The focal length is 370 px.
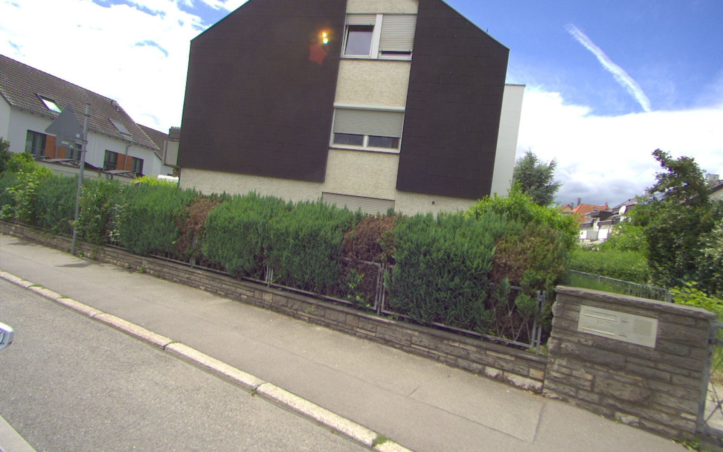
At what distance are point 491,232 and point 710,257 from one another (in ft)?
33.1

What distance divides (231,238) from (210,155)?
23.9 ft

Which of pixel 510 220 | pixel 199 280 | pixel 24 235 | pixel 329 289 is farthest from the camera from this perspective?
pixel 24 235

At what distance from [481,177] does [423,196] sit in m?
1.74

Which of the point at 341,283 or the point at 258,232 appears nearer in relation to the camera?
the point at 341,283

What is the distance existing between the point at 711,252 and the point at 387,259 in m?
10.6

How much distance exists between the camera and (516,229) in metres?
4.57

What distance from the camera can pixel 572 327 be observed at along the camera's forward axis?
380cm

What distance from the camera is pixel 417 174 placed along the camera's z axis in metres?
11.2

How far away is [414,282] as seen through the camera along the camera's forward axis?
480 cm

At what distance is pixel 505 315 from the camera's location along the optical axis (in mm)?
4343

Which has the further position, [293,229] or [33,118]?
[33,118]

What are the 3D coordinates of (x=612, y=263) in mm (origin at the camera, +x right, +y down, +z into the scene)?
(10879, 1158, 16208)

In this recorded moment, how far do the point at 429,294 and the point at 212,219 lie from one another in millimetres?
4256

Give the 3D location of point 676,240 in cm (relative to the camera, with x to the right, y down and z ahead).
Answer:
(1006, 13, 1195)

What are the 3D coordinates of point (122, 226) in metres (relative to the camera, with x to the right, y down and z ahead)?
(-5.27, -0.20, 8.12)

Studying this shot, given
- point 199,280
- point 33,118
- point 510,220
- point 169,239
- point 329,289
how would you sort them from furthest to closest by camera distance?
point 33,118 → point 169,239 → point 199,280 → point 329,289 → point 510,220

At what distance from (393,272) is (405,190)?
6.41m

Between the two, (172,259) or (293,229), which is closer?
(293,229)

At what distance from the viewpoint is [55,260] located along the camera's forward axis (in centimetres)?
826

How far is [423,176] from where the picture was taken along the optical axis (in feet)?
36.5

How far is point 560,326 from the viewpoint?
3835mm

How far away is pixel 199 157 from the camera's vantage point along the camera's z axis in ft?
41.9
